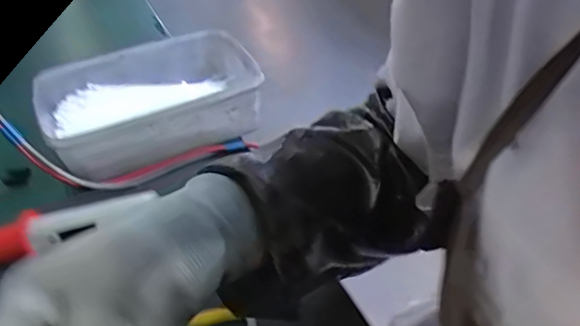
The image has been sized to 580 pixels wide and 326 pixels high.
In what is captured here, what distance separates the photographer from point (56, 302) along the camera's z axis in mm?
190

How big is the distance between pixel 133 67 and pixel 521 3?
0.493 m

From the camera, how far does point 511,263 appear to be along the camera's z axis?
18.4 cm

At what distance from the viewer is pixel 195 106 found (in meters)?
0.482

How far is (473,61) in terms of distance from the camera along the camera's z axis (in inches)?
7.97

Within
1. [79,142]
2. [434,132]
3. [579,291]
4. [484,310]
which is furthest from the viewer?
[79,142]

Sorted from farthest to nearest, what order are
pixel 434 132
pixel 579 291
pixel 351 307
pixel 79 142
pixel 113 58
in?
pixel 113 58 → pixel 79 142 → pixel 351 307 → pixel 434 132 → pixel 579 291

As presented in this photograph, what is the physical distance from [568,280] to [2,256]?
40.3cm

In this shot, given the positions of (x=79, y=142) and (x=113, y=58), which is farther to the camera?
(x=113, y=58)

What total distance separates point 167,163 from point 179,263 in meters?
0.309

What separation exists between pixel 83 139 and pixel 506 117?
38.0 cm

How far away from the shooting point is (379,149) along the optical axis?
315mm

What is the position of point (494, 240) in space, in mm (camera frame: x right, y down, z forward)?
(79, 30, 190)

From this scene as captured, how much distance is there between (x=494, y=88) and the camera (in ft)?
0.664

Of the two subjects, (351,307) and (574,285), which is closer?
(574,285)

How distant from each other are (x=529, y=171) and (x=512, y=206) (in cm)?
1.5

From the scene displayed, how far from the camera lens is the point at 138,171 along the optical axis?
496mm

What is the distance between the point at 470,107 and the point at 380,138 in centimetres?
11.1

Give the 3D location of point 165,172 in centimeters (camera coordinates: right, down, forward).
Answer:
(-12.6, 1.0, 50.2)

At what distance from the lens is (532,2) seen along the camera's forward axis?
18.0cm

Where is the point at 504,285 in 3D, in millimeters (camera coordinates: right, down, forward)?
(80, 46, 185)

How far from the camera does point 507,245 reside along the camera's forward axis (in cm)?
18.7

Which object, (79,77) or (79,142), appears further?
(79,77)
